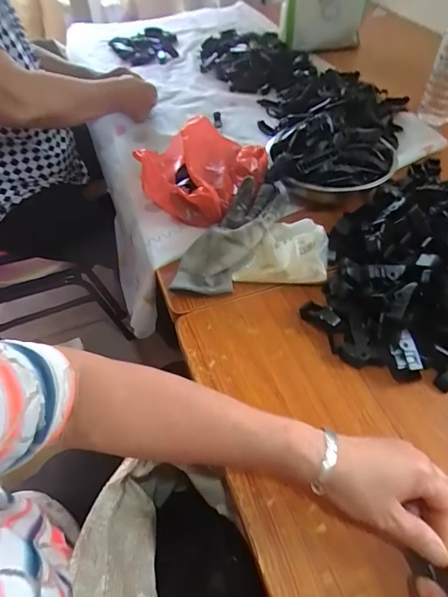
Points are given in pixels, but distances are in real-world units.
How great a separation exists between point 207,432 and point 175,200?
1.362 ft

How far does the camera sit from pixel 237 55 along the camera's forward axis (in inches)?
38.31

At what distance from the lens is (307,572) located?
338 millimetres

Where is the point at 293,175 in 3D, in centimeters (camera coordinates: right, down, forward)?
(10.7, -18.9, 60.6)

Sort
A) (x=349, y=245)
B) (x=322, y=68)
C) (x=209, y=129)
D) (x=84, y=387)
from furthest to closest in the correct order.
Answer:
(x=322, y=68) → (x=209, y=129) → (x=349, y=245) → (x=84, y=387)

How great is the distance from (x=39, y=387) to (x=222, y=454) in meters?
0.151

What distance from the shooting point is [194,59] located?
1.093m

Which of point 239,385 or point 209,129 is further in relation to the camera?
point 209,129

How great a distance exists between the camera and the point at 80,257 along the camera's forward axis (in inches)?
34.52

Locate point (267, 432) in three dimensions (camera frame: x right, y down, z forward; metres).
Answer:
(0.035, 0.109, 0.320)

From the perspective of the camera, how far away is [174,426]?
32.0 cm

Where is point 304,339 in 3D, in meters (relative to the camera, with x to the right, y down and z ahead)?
(0.100, 0.051, 0.492)

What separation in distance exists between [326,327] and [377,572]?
9.80 inches

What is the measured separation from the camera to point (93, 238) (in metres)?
0.874

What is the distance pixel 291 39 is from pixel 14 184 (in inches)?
30.48

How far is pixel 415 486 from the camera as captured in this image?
31.4cm

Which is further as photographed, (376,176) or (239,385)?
(376,176)

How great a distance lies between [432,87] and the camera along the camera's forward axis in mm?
759

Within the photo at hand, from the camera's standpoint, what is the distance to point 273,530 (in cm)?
35.7

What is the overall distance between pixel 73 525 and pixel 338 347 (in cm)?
37.3

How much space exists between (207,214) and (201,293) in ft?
0.491

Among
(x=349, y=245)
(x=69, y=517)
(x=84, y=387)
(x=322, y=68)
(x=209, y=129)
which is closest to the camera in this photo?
(x=84, y=387)
